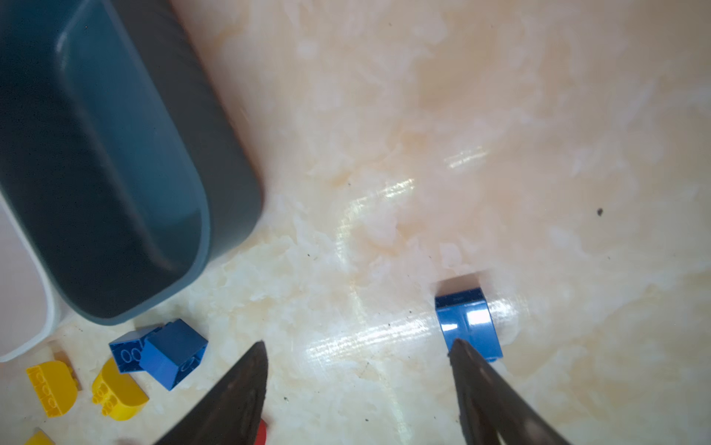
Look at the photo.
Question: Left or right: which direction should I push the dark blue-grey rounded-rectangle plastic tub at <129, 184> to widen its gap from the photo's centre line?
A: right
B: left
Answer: B

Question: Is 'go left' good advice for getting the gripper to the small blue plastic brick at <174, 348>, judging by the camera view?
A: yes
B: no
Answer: A

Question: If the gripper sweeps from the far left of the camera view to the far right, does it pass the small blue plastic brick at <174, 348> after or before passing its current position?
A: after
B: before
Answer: B

